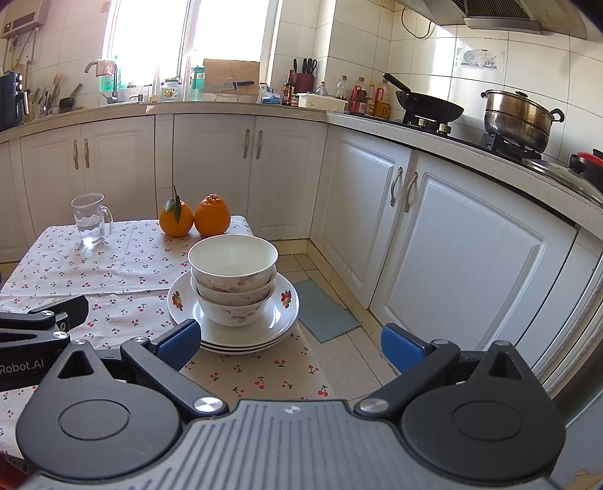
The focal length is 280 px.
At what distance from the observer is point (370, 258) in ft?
3.624

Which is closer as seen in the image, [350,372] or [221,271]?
[221,271]

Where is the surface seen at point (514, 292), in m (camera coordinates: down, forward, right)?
(0.083, 0.537, 0.554)

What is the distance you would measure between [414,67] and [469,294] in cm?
135.9

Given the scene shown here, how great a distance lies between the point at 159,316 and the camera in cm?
38.0

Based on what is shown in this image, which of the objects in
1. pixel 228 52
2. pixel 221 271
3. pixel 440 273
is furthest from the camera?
pixel 228 52

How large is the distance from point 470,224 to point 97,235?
0.928m

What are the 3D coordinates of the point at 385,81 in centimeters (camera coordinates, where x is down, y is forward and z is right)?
(-111.3, 143.2, 58.3)

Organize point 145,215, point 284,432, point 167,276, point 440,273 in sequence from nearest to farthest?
point 284,432 < point 167,276 < point 440,273 < point 145,215

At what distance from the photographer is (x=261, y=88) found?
1.486 meters

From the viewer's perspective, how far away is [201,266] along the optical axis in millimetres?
342

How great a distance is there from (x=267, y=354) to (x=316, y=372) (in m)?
0.068

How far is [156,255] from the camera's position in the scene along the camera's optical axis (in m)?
0.516

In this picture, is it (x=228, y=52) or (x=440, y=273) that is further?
(x=228, y=52)

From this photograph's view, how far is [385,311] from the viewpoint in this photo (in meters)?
1.051

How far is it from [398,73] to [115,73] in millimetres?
1665

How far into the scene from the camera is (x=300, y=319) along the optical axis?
47.58 inches

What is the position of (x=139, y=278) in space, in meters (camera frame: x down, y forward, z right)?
(0.034, 0.446, -0.270)

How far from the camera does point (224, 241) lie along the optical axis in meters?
0.367

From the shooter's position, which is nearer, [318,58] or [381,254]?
[381,254]

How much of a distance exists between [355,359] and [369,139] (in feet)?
2.873

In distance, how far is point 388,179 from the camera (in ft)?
3.106

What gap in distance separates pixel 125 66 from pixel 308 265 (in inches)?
67.13
